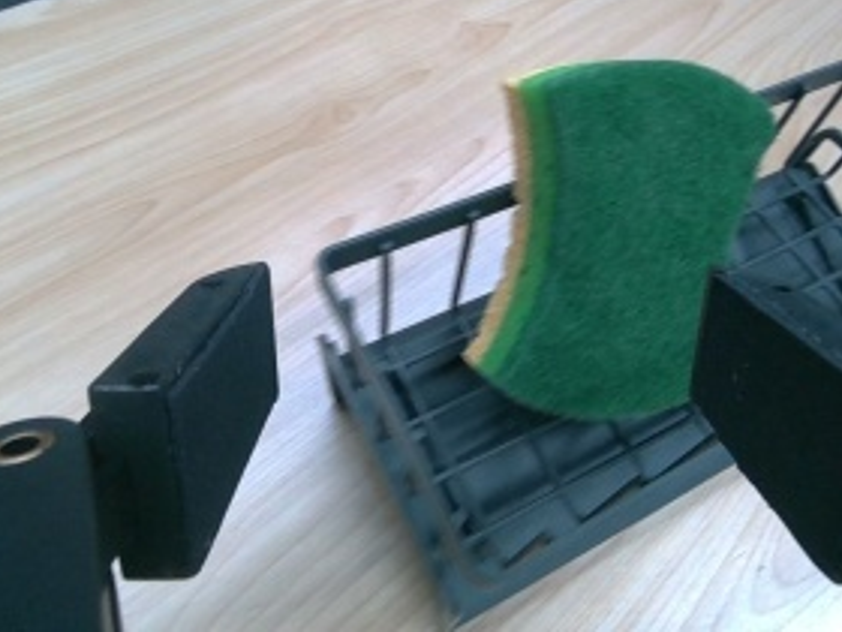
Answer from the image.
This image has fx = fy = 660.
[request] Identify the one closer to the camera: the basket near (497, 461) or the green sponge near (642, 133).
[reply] the green sponge
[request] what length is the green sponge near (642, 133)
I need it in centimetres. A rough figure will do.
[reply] 10 centimetres
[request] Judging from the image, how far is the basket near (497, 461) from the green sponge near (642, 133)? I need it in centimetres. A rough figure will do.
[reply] 12 centimetres
